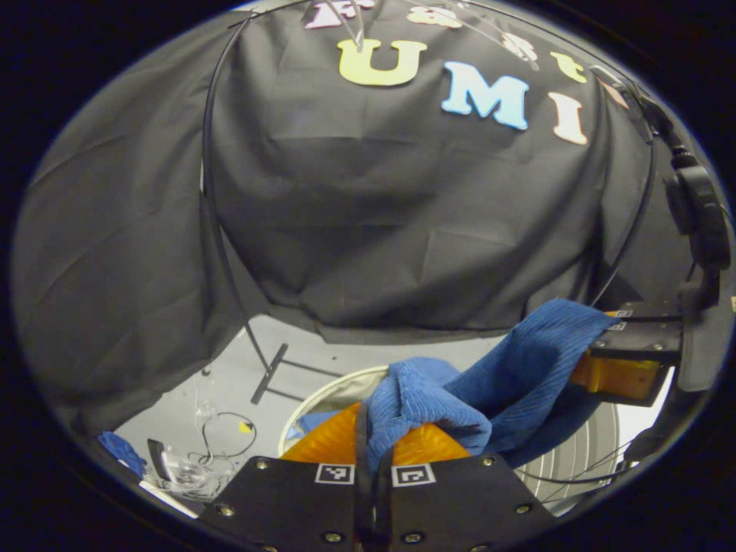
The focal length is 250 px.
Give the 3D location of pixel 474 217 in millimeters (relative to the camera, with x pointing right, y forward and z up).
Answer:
(351, 732, 221)

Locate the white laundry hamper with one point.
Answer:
(329,392)

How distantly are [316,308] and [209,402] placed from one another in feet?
2.026

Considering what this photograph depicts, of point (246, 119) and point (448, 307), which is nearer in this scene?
point (246, 119)

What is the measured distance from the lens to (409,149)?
64.1 centimetres

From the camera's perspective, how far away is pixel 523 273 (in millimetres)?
755

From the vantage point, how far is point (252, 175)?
2.281 ft

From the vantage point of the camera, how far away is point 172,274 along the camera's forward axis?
2.110 feet

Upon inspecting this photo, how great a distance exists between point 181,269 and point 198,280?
87 millimetres

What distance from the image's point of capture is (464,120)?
0.564 m

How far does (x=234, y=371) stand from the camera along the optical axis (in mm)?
782

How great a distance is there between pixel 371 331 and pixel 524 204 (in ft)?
2.606

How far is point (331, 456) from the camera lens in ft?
0.238

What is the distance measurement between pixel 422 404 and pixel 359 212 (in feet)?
2.429

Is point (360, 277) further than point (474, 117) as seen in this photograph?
Yes

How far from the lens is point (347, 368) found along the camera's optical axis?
85.8 centimetres

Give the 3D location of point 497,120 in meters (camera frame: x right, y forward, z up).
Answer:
(0.404, 0.541, 0.559)
